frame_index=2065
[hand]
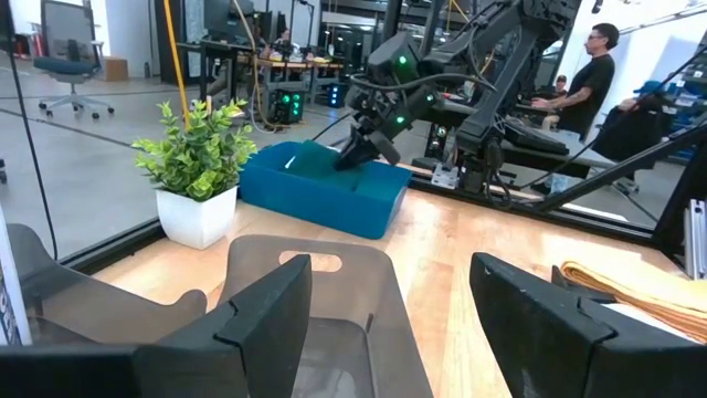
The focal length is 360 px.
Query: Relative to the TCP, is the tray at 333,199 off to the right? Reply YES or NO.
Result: NO
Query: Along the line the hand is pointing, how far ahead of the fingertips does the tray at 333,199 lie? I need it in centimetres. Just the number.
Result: 38.7
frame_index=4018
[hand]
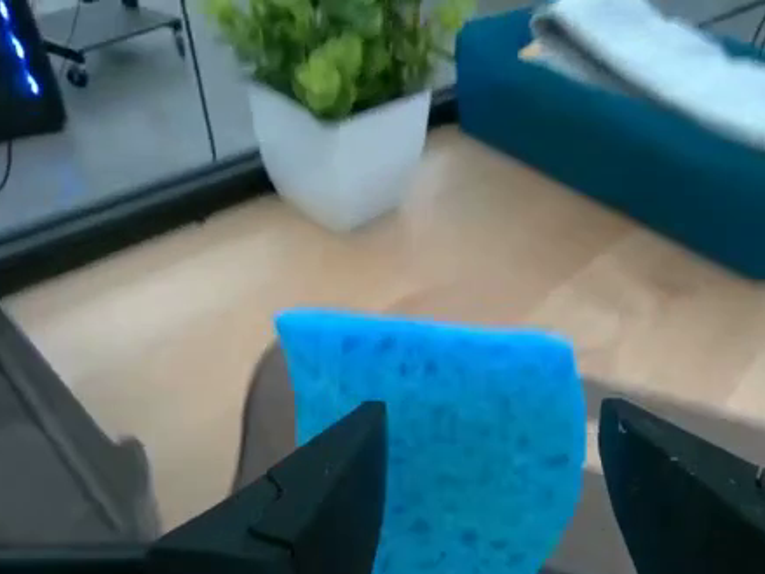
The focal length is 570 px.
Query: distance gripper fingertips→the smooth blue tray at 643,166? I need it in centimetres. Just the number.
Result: 25.9
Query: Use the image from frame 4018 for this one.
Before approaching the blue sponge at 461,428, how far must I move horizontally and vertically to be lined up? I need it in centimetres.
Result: left 0.5 and down 0.8
